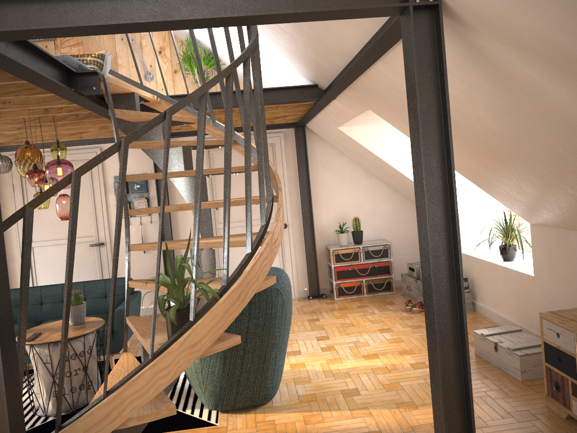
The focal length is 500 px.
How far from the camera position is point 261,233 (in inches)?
114

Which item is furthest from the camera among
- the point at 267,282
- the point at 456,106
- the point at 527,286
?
the point at 527,286

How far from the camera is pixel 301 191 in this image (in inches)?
267

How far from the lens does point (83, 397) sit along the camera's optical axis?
395 centimetres

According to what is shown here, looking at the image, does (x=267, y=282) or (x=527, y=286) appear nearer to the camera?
(x=267, y=282)

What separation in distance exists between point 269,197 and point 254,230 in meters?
3.72

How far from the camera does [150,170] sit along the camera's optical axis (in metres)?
6.73

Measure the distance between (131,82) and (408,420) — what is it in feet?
11.2

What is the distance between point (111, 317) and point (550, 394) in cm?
283

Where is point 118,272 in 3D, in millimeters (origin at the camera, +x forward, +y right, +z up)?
(6729, -2290, -1042)

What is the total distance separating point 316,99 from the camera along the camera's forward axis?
4527 millimetres

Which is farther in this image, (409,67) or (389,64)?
(389,64)

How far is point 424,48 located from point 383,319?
4.01 m

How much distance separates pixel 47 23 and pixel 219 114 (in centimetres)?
313

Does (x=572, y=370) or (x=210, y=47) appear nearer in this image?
(x=572, y=370)

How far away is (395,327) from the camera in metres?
5.28

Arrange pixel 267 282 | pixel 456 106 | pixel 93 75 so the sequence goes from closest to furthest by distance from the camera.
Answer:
pixel 267 282 < pixel 456 106 < pixel 93 75

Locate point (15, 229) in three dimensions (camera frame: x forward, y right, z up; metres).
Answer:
(6.56, -3.59, -0.45)

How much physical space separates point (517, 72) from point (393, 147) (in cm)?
348

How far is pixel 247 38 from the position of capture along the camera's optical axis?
15.0ft

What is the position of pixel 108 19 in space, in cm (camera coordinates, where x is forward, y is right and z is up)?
(203, -73, 71)

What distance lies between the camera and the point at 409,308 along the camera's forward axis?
5.77 metres

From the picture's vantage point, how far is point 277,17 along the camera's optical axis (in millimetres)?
2073
